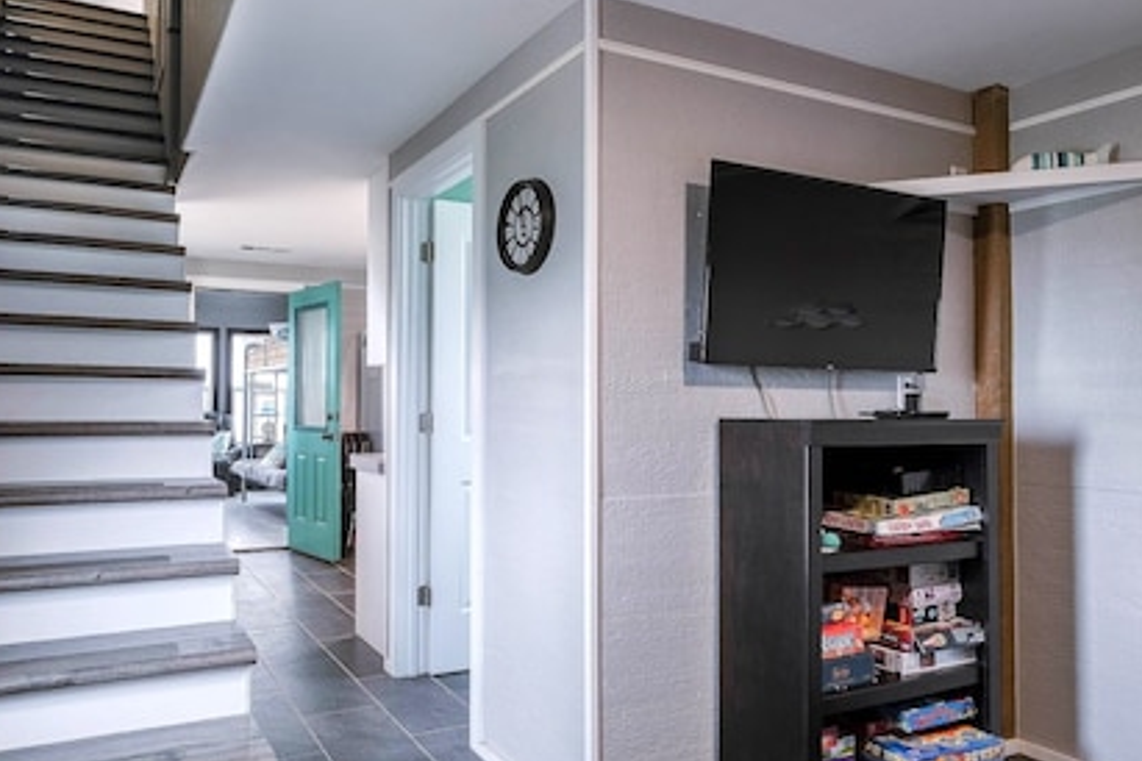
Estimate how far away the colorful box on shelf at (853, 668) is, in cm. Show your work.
Edge pixels: (821, 677), (876, 666)
Physical span: about 15.8 cm
Apparent span = sqrt((876 - 821)^2 + (677 - 666)^2) = 56 px
Focal length: about 840 px
Depth = focal length * physical span / apparent span = 840 * 15.8 / 56 = 237.0 cm
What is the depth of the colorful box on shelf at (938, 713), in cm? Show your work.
Edge pixels: (889, 725), (976, 705)
Physical span: about 26.5 cm
Apparent span = sqrt((976 - 889)^2 + (725 - 705)^2) = 89 px
Depth = focal length * physical span / apparent span = 840 * 26.5 / 89 = 250.1 cm
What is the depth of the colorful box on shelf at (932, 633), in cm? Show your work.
Edge pixels: (881, 636), (984, 632)
Physical span: about 30.9 cm
Apparent span = sqrt((984 - 881)^2 + (636 - 632)^2) = 103 px
Depth = focal length * physical span / apparent span = 840 * 30.9 / 103 = 252.0 cm
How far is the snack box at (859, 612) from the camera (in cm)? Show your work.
Edge pixels: (865, 584), (865, 642)
Physical span: about 17.1 cm
Apparent span = 642 - 584 = 58 px
Depth = focal length * physical span / apparent span = 840 * 17.1 / 58 = 247.7 cm
